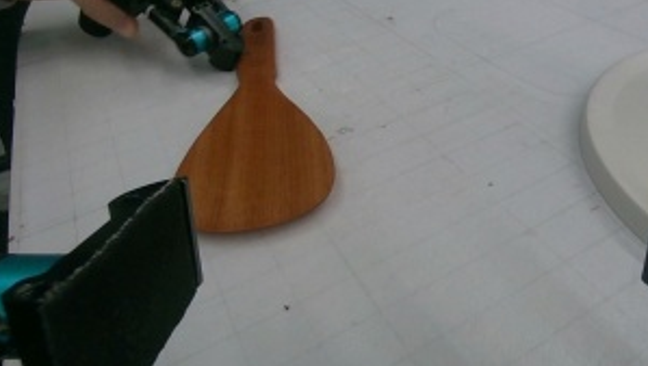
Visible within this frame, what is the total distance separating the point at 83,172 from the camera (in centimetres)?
25.6

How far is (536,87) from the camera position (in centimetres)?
26.1

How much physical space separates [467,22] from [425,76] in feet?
0.275

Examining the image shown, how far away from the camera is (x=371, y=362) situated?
6.10 inches

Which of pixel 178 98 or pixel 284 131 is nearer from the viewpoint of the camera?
pixel 284 131

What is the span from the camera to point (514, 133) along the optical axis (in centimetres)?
23.3

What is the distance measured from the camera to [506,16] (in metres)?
0.336

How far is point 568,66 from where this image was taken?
0.275 m

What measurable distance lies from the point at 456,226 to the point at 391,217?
2.8 centimetres

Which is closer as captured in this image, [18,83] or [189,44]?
[189,44]

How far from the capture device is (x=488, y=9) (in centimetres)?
34.8

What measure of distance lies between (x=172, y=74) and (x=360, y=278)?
0.215 meters

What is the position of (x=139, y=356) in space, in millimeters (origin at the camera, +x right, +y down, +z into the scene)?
(-28, 27, 76)

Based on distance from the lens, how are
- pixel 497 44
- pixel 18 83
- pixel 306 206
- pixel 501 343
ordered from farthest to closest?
pixel 18 83 > pixel 497 44 > pixel 306 206 > pixel 501 343

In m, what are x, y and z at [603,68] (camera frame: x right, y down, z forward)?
(0.169, -0.069, 0.267)

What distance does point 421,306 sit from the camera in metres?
0.168

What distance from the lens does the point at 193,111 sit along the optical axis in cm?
28.7

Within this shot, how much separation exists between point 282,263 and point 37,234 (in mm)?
117

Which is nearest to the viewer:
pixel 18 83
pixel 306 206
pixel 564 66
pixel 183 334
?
pixel 183 334

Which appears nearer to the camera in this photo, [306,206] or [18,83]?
[306,206]

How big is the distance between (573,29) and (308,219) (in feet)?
0.786

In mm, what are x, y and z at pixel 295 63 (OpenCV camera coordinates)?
(-18, -80, 318)

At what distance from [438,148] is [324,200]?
0.065m
